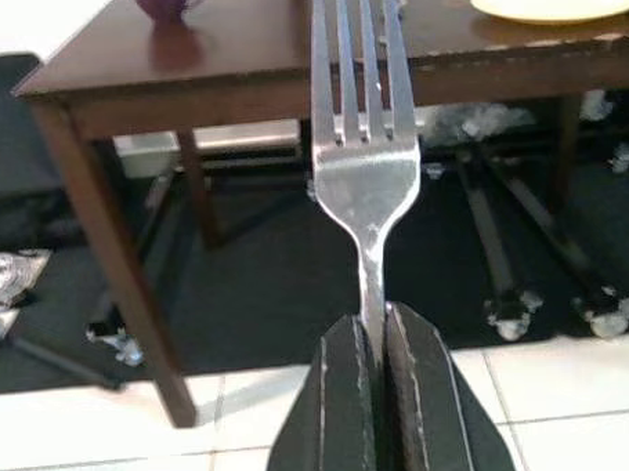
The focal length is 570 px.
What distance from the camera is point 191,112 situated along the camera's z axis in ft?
2.134

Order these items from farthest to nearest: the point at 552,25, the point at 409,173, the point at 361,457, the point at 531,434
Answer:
the point at 531,434 → the point at 552,25 → the point at 409,173 → the point at 361,457

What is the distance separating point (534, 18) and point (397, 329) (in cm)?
65.4

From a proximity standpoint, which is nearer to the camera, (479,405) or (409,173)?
(479,405)

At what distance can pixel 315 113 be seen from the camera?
0.130 metres

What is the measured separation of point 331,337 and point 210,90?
577 millimetres

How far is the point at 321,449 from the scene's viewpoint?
71 mm

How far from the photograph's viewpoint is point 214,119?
659 millimetres

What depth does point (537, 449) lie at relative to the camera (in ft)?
2.899

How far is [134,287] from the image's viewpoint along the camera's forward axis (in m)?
0.803

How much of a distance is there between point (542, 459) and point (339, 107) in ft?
2.900

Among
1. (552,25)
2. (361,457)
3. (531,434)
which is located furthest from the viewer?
(531,434)

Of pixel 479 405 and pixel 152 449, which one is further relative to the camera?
pixel 152 449

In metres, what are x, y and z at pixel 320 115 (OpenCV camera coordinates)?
(0.001, -0.027, 0.129)

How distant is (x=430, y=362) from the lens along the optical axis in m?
0.083

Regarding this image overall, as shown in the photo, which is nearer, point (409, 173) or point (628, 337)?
point (409, 173)

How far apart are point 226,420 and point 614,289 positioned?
748 millimetres

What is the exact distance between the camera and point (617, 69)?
63.3 cm

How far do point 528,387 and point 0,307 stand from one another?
113.8 cm

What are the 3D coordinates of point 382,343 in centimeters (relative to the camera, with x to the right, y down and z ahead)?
(1.2, 1.8, 9.5)

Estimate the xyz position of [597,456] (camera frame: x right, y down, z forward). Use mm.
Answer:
(446, 348, 861)

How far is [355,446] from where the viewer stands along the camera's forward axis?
71mm
